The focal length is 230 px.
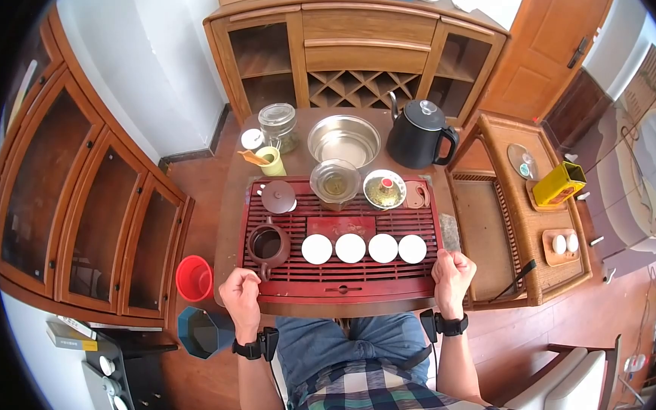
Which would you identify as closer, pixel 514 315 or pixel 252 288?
pixel 252 288

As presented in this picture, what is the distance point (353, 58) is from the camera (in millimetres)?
880

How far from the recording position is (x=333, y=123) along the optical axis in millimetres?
535

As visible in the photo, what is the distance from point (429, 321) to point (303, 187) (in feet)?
1.239

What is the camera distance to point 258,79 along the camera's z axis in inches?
51.32

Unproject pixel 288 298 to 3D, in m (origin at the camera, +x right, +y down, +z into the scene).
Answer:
(-0.078, 0.176, 0.414)

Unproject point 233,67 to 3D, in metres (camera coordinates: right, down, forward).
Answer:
(-0.456, -0.636, 0.888)

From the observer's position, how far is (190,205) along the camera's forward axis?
1148 mm

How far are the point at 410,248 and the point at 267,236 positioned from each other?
29.6 centimetres

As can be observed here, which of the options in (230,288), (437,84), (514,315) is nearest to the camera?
(230,288)

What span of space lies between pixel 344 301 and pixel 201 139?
1.252 meters

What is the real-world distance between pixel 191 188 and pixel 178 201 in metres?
0.190

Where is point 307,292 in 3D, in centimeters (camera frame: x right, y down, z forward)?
(-4.1, 16.4, 41.5)

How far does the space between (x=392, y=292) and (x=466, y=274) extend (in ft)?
0.473

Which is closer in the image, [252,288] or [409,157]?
[252,288]

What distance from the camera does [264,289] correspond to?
42.3 centimetres

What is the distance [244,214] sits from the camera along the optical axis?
484 millimetres

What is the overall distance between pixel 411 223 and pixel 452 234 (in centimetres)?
11.7

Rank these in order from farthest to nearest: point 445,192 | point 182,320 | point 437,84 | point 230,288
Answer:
point 437,84 > point 182,320 > point 445,192 > point 230,288

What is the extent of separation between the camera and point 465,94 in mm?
1296

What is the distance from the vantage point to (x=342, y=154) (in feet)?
1.856

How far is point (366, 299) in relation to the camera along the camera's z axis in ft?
1.352

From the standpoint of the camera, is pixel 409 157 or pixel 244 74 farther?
pixel 244 74
